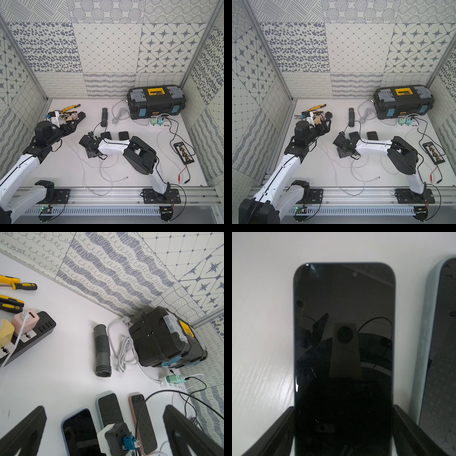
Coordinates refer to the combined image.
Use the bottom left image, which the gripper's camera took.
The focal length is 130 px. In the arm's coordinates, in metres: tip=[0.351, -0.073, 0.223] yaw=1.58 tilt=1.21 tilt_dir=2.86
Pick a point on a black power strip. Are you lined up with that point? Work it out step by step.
Black power strip: pixel (15, 340)
Where the gripper would land if it went straight down: (36, 430)
Error right in the picture: about -0.086 m
Error up in the picture: about 0.132 m
Picture right, in the arm's axes = (cos(yaw), sin(yaw)) = (cos(1.58), sin(1.58)) = (-0.009, 1.000)
Picture up, in the arm's axes = (-sin(yaw), cos(yaw)) = (-1.000, -0.009)
Move = error right * picture right + error up * picture up = -0.086 * (-0.009, 1.000) + 0.132 * (-1.000, -0.009) = (-0.131, -0.087) m
Goal = tip + move = (0.351, -0.073) + (-0.131, -0.087) = (0.220, -0.160) m
Length of the move = sqrt((-0.131)^2 + (-0.087)^2) = 0.157 m
Lined up (within 0.02 m)? 0.157 >= 0.02, so no
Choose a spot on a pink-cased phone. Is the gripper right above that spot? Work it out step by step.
Pink-cased phone: pixel (142, 424)
Where the gripper would land if it went straight down: (36, 430)
Error right in the picture: about 0.286 m
Error up in the picture: about 0.022 m
Picture right, in the arm's axes = (cos(yaw), sin(yaw)) = (cos(1.58), sin(1.58)) = (-0.009, 1.000)
Picture up, in the arm's axes = (-sin(yaw), cos(yaw)) = (-1.000, -0.009)
Move = error right * picture right + error up * picture up = 0.286 * (-0.009, 1.000) + 0.022 * (-1.000, -0.009) = (-0.025, 0.286) m
Goal = tip + move = (0.351, -0.073) + (-0.025, 0.286) = (0.326, 0.213) m
Length of the move = sqrt((-0.025)^2 + 0.286^2) = 0.287 m
Lined up (within 0.02 m)? 0.287 >= 0.02, so no
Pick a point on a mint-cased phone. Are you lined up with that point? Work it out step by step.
Mint-cased phone: pixel (110, 412)
Where the gripper would land if it went straight down: (36, 430)
Error right in the picture: about 0.166 m
Error up in the picture: about 0.041 m
Picture right, in the arm's axes = (cos(yaw), sin(yaw)) = (cos(1.58), sin(1.58)) = (-0.009, 1.000)
Picture up, in the arm's axes = (-sin(yaw), cos(yaw)) = (-1.000, -0.009)
Move = error right * picture right + error up * picture up = 0.166 * (-0.009, 1.000) + 0.041 * (-1.000, -0.009) = (-0.042, 0.166) m
Goal = tip + move = (0.351, -0.073) + (-0.042, 0.166) = (0.309, 0.093) m
Length of the move = sqrt((-0.042)^2 + 0.166^2) = 0.171 m
Lined up (within 0.02 m)? 0.171 >= 0.02, so no
